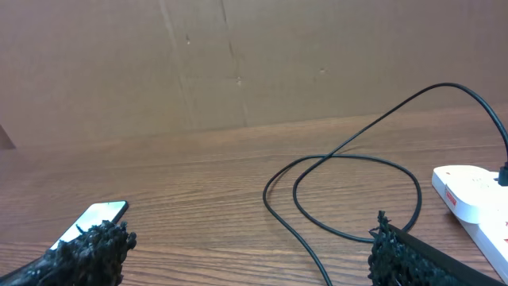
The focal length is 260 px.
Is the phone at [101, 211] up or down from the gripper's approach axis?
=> down
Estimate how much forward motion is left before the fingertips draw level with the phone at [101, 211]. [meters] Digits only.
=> 0.270
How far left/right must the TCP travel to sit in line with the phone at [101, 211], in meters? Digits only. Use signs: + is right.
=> -0.256
